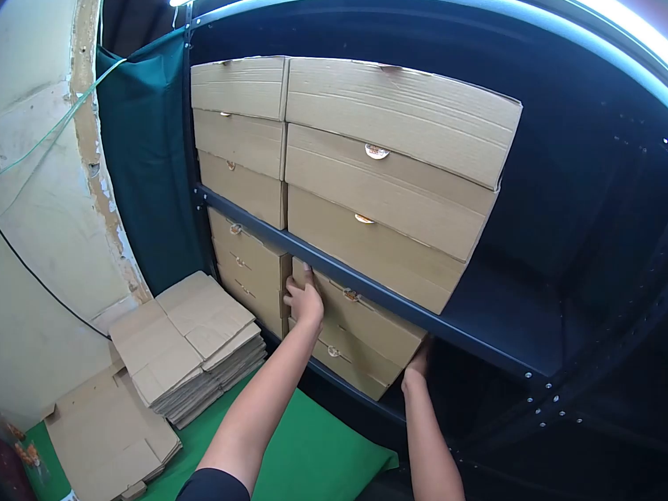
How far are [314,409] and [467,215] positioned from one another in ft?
2.132

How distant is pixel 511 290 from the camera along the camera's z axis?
42.2 centimetres

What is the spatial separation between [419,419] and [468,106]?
0.482 m

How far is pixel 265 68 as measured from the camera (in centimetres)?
33.3

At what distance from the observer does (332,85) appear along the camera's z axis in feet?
0.986

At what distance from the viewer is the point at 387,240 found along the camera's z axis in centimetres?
37.1

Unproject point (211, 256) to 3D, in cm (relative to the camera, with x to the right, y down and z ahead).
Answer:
(-37.7, 2.1, 77.3)

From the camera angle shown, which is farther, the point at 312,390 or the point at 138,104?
the point at 312,390

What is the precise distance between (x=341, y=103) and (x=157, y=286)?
75.4 cm

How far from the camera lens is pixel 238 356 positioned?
0.705 meters

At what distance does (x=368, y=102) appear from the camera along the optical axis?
0.947 ft

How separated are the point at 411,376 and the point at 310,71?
0.529 meters

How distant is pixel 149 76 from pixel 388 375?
2.783ft

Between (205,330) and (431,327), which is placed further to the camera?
(205,330)

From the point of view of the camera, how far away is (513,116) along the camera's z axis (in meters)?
0.201

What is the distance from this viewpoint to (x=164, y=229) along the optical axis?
65.1 cm

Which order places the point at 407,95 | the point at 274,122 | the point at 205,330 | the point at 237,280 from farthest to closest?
the point at 237,280 > the point at 205,330 > the point at 274,122 > the point at 407,95

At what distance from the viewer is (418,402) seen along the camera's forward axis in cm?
41.4

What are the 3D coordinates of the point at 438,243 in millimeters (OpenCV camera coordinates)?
(130, -8, 323)

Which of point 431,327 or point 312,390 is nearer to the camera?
point 431,327

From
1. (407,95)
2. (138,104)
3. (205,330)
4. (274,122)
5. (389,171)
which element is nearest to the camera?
(407,95)

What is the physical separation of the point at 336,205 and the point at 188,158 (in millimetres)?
446

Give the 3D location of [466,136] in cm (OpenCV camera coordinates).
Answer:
(13.8, -11.9, 24.1)
